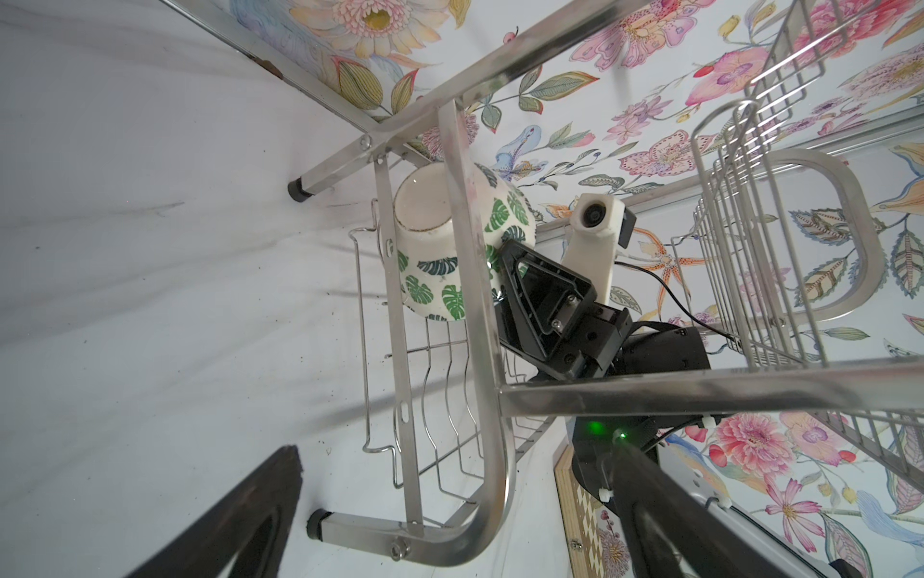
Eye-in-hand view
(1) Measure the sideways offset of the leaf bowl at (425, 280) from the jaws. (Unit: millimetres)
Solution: left: 19
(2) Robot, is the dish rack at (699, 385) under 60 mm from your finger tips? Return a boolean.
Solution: false
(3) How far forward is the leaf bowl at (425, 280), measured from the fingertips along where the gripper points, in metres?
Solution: 0.130
